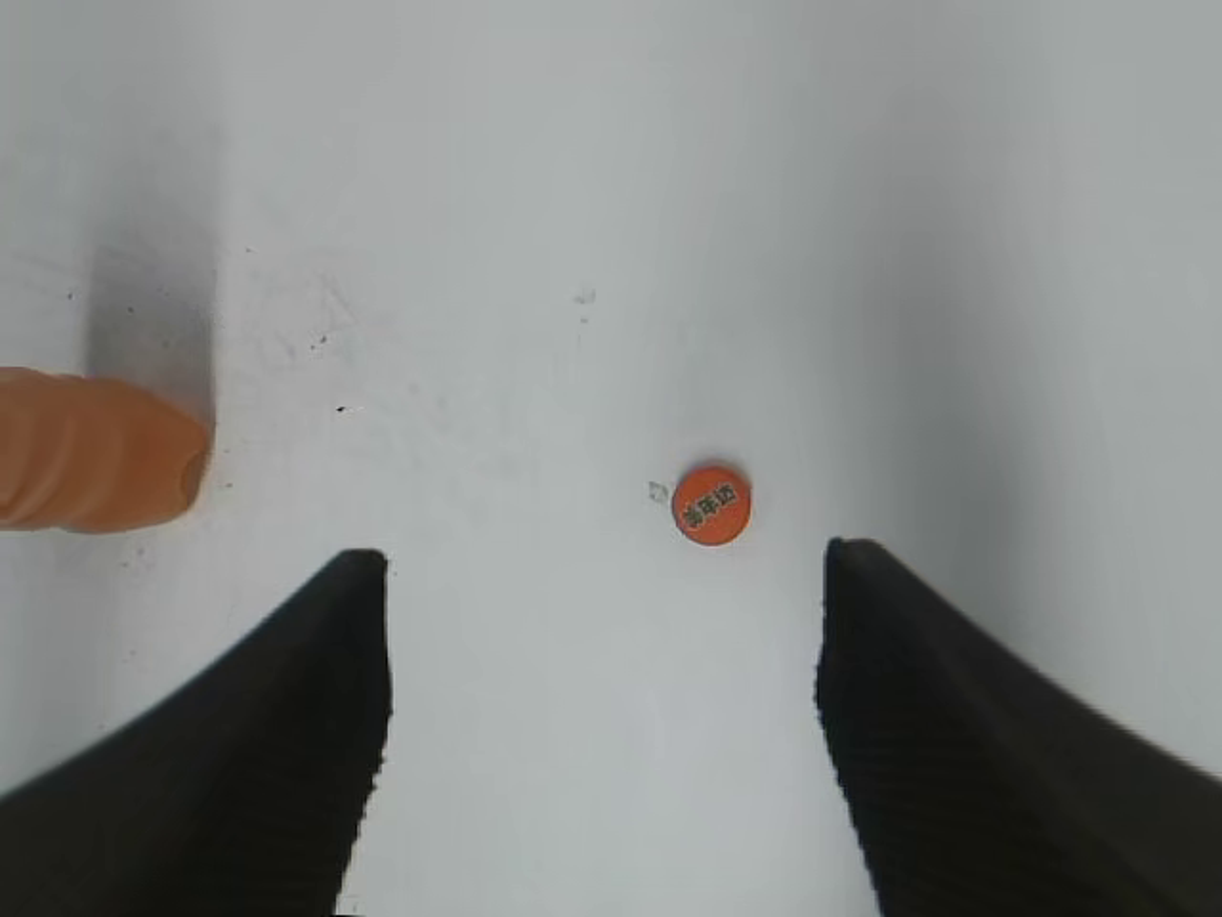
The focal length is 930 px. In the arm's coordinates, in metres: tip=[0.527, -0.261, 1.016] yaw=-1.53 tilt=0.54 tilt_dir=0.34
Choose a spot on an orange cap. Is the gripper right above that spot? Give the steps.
Orange cap: at (711, 505)
Going straight down, the gripper lands at: (703, 546)
Gap right in the picture ≈ 0.003 m
Gap up in the picture ≈ 0.015 m
Picture right, in the arm's axes = (cos(yaw), sin(yaw)) = (cos(-1.53), sin(-1.53)) = (0.041, -0.999)
Picture up, in the arm's axes = (-sin(yaw), cos(yaw)) = (0.999, 0.041)
Move = gap right × picture right + gap up × picture up = 0.003 × (0.041, -0.999) + 0.015 × (0.999, 0.041) = (0.015, -0.002) m
Target = tip + move = (0.527, -0.261) + (0.015, -0.002) = (0.542, -0.263) m
Distance to move = √(0.015² + (-0.002)²) = 0.015 m
Lined up (within 0.02 m)? 0.015 < 0.02, so yes
